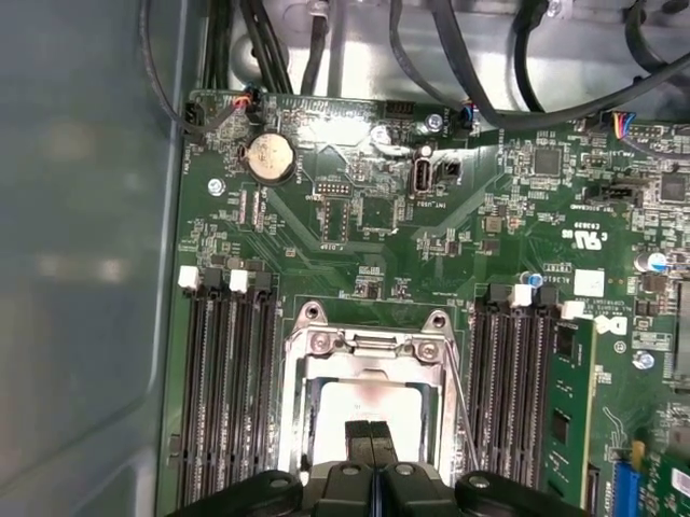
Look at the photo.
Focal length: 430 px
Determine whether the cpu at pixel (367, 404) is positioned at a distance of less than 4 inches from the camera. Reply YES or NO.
NO
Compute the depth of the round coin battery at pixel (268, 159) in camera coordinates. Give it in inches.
7.2 inches, roughly.
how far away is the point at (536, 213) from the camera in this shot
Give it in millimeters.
Around 190 millimeters.
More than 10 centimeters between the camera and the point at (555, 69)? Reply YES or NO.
YES
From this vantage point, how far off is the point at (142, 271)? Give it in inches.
Estimated at 6.5 inches.
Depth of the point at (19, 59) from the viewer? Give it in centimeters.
About 9.8 centimeters.
